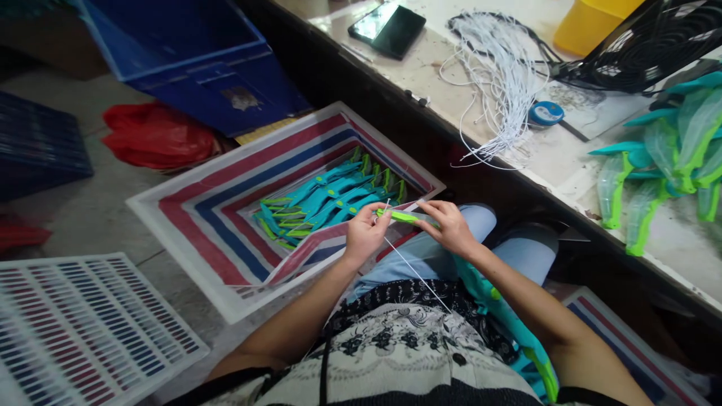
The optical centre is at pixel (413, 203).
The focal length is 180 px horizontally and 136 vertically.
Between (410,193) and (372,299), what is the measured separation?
70.1 cm

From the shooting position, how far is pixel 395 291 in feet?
1.16

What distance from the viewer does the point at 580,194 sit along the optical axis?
33.3 centimetres

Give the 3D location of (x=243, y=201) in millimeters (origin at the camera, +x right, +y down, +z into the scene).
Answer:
(-826, -10, 868)

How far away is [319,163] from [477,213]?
0.86 meters

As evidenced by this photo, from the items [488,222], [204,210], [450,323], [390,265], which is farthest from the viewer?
[204,210]

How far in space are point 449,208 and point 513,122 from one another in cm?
25.8

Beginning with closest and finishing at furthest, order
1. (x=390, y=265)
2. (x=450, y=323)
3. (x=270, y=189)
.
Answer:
1. (x=450, y=323)
2. (x=390, y=265)
3. (x=270, y=189)

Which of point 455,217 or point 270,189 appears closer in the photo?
point 455,217

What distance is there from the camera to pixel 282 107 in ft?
2.42

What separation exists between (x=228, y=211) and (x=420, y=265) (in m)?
1.02

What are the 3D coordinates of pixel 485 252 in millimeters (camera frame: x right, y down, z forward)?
(119, 108, 296)

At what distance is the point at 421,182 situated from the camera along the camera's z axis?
2.252 ft

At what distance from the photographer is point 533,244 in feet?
1.41

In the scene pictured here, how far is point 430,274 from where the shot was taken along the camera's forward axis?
0.39 m

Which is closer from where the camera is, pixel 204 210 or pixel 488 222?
pixel 488 222

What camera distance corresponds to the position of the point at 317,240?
0.71m

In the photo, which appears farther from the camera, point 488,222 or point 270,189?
point 270,189

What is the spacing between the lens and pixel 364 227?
27.4cm

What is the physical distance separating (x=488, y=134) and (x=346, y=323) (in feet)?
1.69

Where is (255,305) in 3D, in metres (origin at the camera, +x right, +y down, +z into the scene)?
(-0.503, 0.429, 0.572)

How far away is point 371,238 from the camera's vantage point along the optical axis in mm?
271

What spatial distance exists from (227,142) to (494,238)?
1.16m
